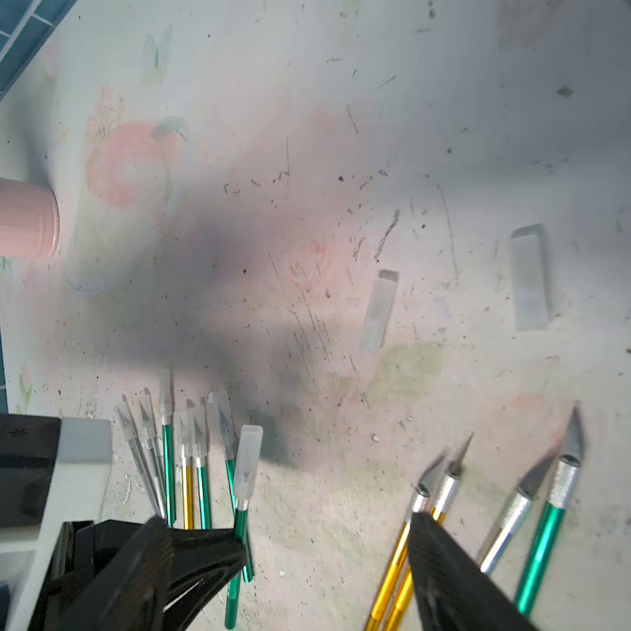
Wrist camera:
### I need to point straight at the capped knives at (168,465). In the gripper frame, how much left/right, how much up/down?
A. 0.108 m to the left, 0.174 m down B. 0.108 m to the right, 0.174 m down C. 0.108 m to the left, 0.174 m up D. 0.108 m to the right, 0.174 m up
A

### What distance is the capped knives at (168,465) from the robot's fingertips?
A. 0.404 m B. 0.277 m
B

